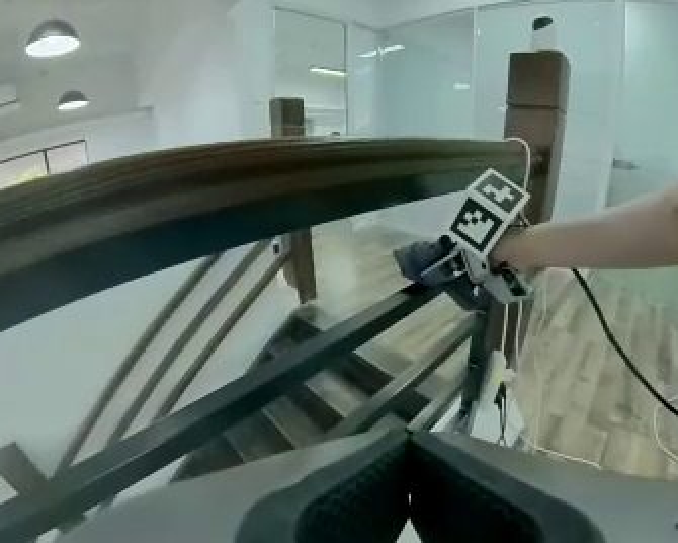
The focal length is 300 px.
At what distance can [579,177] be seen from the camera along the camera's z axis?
1982 millimetres

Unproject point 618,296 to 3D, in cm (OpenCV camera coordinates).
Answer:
(223.2, 18.8, 181.5)

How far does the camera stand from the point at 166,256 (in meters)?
0.21

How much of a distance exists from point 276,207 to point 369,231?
3.38m

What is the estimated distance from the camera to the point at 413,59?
9.530 ft

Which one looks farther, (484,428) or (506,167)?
(484,428)

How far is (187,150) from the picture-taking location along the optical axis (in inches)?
7.94

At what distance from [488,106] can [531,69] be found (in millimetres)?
2270

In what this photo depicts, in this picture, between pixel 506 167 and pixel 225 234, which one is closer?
pixel 225 234

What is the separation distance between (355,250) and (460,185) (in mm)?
2605

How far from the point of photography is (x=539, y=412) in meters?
1.04

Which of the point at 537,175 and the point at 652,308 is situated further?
the point at 652,308

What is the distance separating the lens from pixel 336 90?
10.194ft

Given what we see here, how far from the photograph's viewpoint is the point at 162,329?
5.263 feet

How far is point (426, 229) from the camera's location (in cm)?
337.7

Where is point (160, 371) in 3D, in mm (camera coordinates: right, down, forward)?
(-1025, 547, 1630)

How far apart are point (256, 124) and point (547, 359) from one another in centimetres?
291.6
